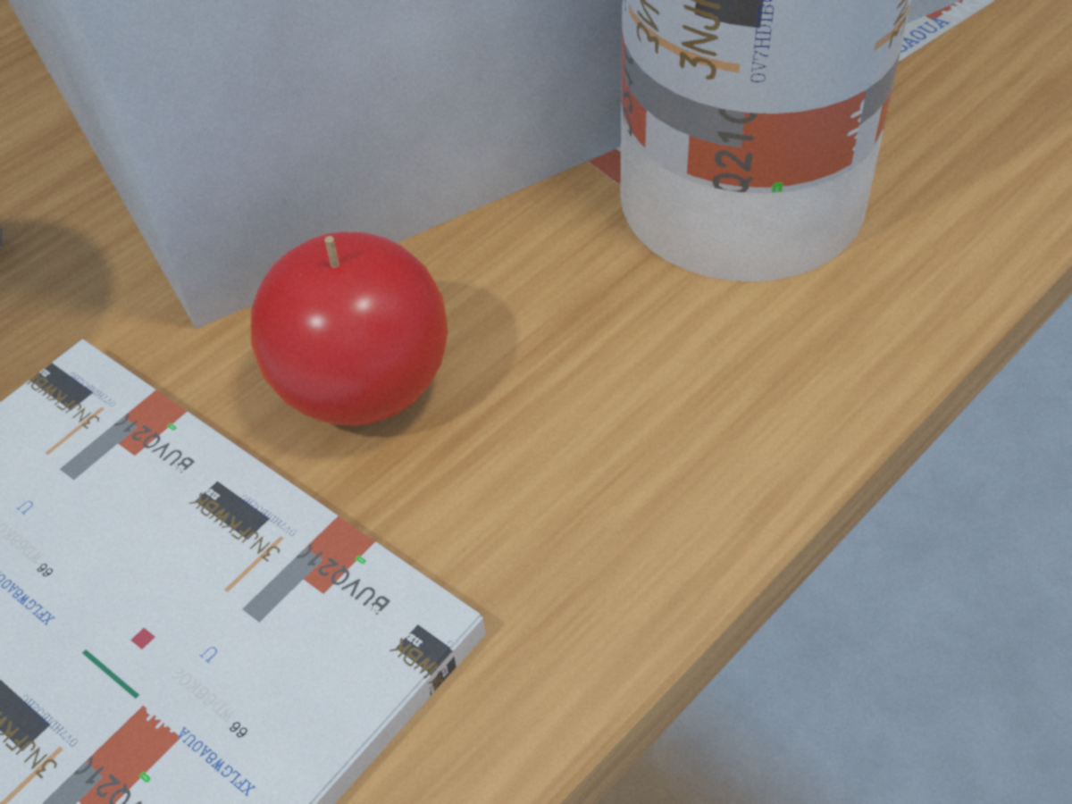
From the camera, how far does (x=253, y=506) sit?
0.371 meters

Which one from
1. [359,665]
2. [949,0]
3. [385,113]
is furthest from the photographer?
[949,0]

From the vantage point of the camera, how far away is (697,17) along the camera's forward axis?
1.183 feet

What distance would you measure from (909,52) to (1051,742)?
73.6 cm

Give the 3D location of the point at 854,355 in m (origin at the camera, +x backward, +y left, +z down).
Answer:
(-0.411, -0.103, -0.015)

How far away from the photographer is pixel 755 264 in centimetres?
42.7

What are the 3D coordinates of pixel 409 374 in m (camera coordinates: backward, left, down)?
(-0.374, 0.037, -0.008)

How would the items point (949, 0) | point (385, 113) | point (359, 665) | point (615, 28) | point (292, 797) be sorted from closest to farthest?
point (292, 797), point (359, 665), point (385, 113), point (615, 28), point (949, 0)

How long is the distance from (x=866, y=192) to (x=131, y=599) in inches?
10.58

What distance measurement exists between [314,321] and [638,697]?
13.8 centimetres

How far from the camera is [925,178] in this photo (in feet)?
1.516

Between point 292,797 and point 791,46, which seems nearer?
point 292,797

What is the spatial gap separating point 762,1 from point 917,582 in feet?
2.914

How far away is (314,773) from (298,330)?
0.400ft

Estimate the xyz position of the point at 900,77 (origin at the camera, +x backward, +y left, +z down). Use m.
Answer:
(-0.499, -0.143, -0.127)

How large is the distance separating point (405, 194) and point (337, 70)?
0.197ft

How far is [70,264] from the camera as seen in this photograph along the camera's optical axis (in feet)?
1.485

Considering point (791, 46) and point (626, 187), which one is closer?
point (791, 46)

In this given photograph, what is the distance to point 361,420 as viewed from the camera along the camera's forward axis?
1.251 ft

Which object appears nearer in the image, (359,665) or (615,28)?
(359,665)

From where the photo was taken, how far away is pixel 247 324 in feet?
1.414

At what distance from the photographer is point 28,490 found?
37.8 cm

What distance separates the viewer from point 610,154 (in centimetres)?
47.7
